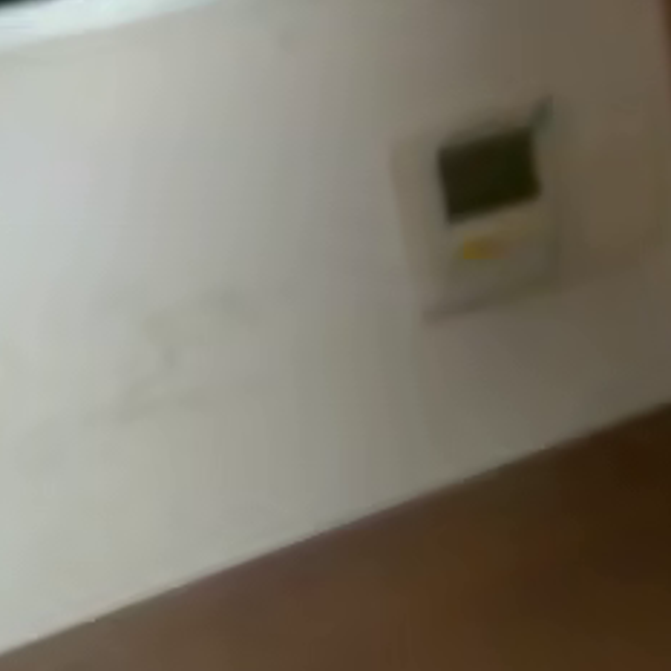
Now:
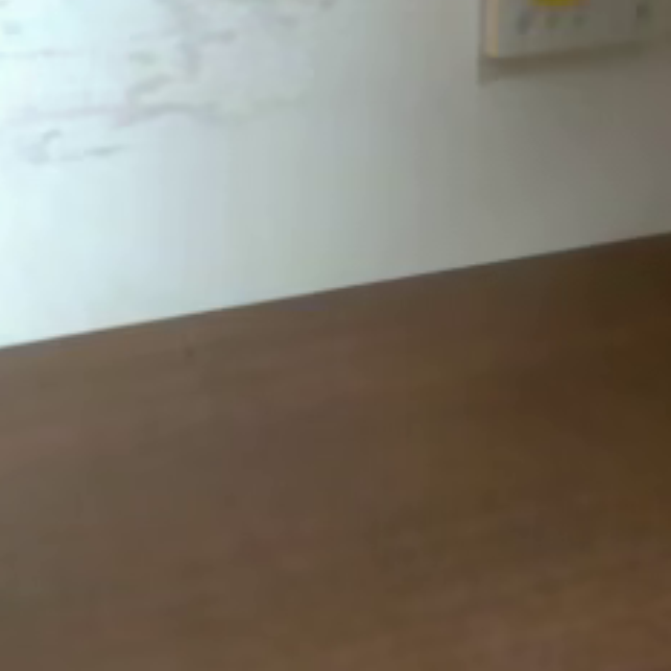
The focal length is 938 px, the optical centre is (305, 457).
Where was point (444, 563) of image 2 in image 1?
out of view
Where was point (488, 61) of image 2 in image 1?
[428, 310]
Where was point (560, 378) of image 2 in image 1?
[555, 577]
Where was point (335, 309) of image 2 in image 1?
[336, 547]
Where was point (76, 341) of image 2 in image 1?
[103, 621]
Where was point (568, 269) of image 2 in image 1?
[539, 470]
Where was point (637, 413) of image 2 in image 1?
[633, 598]
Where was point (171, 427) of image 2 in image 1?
out of view
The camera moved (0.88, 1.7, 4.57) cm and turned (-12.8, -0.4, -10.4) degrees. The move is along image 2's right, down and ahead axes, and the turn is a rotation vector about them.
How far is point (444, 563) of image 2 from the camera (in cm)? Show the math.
Same point in image 1: out of view, so can't triangulate
Depth ≈ 39.2 cm
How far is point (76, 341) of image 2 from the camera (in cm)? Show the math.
Same point in image 1: (103, 621)
Lens distortion: small
Without the rotation = (103, 621) rotated by (12.8, 0.4, 10.4) degrees = (105, 373)
Shift in y = 373 - 341 = 32 px
Pixels from centre = 373 - 457 = -84 px
Depth = (focal length · move down - pixels from centre · move ahead) / shift = (938 · 1.7 - (-84) · 4.57) / 32 = (1594.6 - (-383.88)) / 32 = 1978.48 / 32 = 61.8 cm
